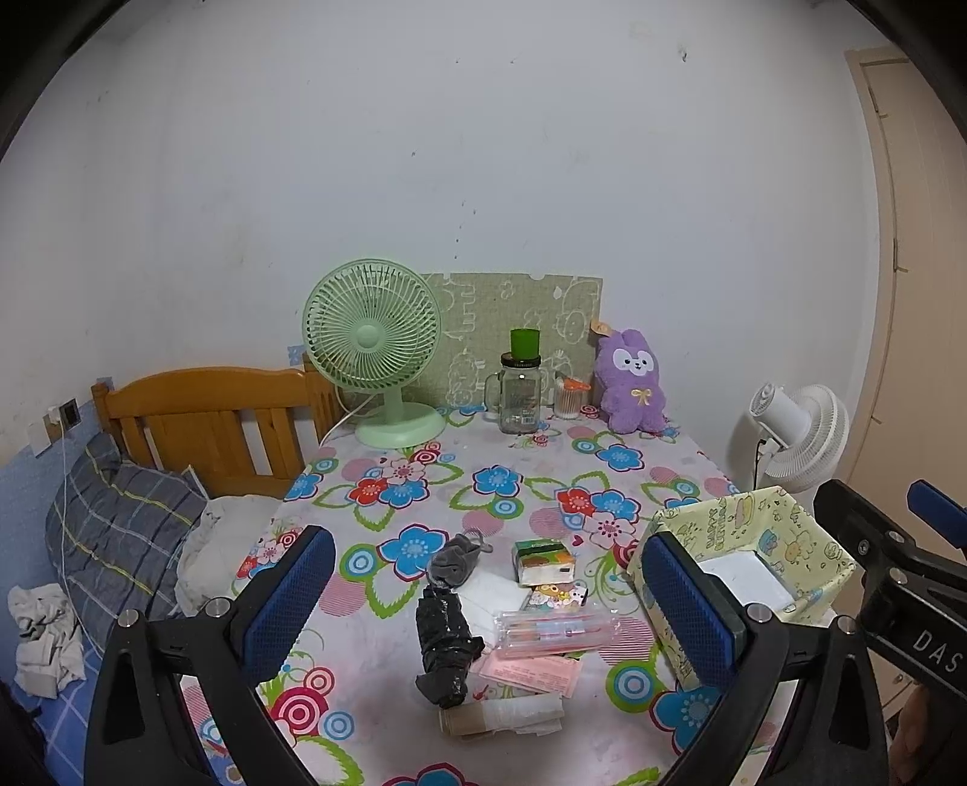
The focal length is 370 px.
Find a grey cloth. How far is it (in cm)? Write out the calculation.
Location: (454, 560)
Edge pixels: (442, 547), (472, 572)
Apparent size = sqrt((472 - 442)**2 + (572 - 547)**2) = 39 px
Real size ~ 3.7 cm
Depth = focal length * real size / apparent size = 370 * 3.7 / 39 = 35.1 cm
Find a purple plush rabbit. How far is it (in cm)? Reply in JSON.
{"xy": [630, 380], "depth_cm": 67.4}
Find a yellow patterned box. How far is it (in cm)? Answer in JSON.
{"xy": [750, 562], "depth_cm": 34.1}
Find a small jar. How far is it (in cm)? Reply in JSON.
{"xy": [568, 398], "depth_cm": 72.5}
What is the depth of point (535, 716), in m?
0.217
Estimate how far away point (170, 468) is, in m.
0.807
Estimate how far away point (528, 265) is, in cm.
69.2
